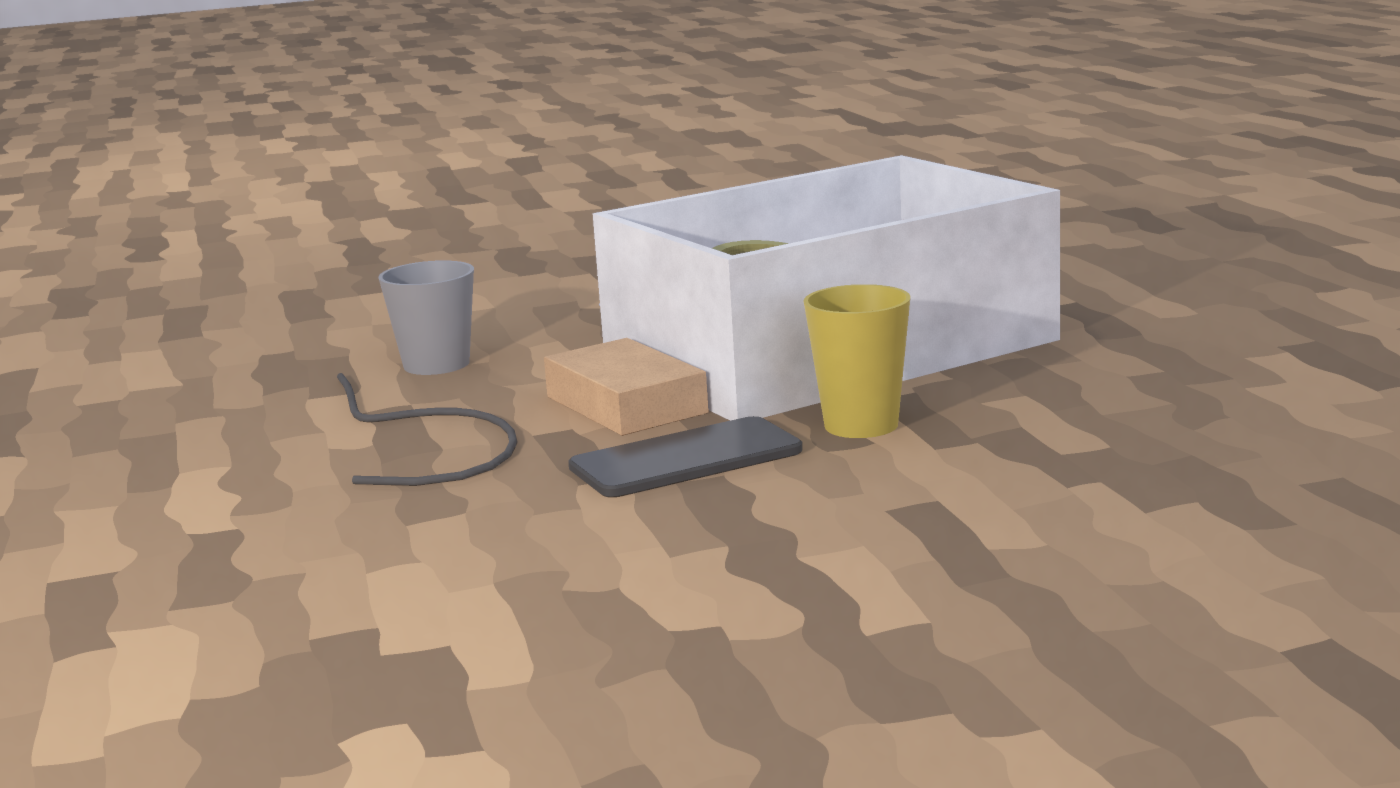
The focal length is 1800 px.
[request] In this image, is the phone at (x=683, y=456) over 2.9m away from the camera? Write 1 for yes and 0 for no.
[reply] 0
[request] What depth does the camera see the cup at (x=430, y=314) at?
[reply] 1.41m, roughly.
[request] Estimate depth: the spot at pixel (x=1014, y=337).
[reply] It's about 1.39m away.
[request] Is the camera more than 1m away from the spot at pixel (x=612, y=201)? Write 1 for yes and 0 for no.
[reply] 1
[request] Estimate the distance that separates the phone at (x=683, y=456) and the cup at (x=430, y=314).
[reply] 0.31m or so.
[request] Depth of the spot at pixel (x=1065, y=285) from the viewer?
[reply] The depth is 1.57m.
